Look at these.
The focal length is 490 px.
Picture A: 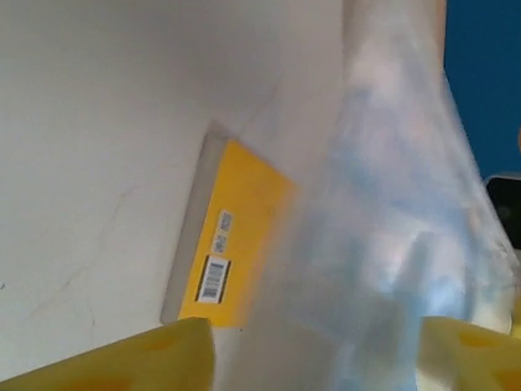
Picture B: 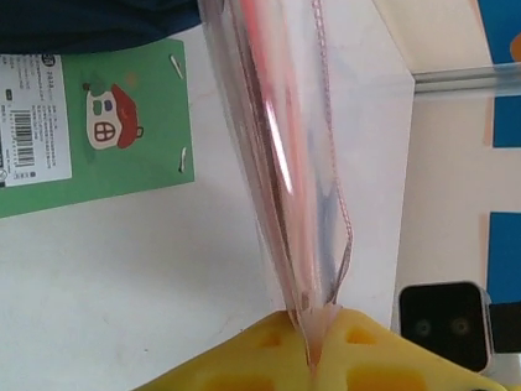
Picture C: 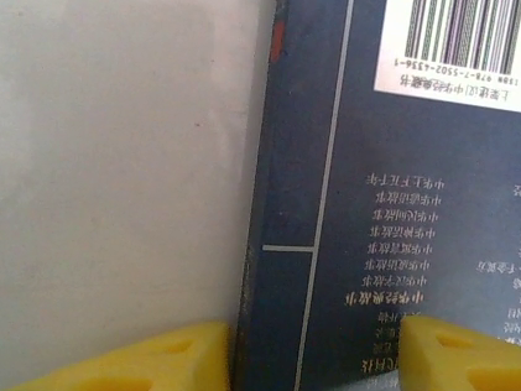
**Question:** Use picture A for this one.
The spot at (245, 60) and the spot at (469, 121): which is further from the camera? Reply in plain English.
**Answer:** The farther one is the spot at (469, 121).

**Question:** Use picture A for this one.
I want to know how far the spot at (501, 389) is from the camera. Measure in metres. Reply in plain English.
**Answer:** It's roughly 0.064 m from the lens.

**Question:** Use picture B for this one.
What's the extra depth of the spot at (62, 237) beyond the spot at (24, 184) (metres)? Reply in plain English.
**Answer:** It's 0.035 m deeper.

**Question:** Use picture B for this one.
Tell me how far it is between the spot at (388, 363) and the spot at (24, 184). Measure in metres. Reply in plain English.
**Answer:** Looks like 0.203 m.

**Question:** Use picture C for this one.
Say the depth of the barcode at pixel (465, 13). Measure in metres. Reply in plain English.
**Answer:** Depth: 0.079 m.

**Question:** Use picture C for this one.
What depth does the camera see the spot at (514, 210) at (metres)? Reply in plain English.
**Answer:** I'd say 0.088 m.

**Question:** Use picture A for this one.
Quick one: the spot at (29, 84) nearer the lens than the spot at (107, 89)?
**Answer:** yes

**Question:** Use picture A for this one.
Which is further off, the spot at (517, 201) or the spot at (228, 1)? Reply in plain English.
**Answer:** The spot at (228, 1) is more distant.

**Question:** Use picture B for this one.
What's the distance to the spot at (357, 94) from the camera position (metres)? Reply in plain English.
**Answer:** 0.599 m.

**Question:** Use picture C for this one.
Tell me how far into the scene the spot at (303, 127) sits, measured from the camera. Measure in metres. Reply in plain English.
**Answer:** It's roughly 0.078 m from the lens.

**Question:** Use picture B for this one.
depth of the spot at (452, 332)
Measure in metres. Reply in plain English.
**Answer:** Roughly 0.228 m.

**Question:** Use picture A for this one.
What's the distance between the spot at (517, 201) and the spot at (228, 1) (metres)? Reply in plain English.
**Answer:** I'd say 0.263 m.

